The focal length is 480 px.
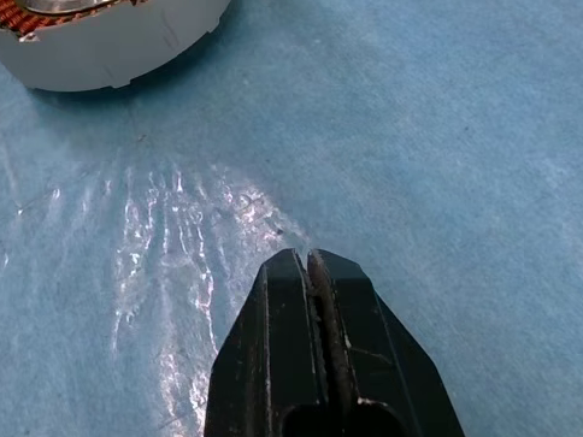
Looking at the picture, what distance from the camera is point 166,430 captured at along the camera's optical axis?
0.103 meters

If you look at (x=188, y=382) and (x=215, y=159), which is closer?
(x=188, y=382)

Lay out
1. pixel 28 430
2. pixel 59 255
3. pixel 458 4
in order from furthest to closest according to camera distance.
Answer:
pixel 458 4 → pixel 59 255 → pixel 28 430

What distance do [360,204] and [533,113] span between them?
0.169ft

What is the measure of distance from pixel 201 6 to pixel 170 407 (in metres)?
0.112

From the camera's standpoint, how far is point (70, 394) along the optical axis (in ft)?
0.355

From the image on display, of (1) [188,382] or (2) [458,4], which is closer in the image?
(1) [188,382]

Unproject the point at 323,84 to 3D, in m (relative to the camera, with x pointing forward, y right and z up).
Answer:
(0.143, 0.009, 0.040)

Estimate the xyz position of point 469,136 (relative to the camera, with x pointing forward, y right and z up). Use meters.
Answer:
(0.129, 0.046, 0.021)

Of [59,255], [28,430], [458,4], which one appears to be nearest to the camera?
[28,430]

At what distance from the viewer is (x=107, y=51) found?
0.134 metres

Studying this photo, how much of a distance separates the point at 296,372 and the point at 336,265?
1.10 inches

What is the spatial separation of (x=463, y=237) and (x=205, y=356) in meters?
0.067

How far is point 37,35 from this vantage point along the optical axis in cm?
12.9

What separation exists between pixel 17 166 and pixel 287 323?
11.7 cm

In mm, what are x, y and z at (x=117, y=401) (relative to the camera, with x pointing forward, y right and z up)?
(106, -40, -42)

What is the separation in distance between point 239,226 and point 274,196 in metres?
0.012

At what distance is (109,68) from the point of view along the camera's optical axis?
0.138 metres

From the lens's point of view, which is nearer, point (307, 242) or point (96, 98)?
point (307, 242)

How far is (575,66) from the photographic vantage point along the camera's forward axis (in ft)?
0.442

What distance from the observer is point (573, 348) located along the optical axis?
10.3 cm

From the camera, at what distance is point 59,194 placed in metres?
0.137

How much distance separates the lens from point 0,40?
13.4 centimetres
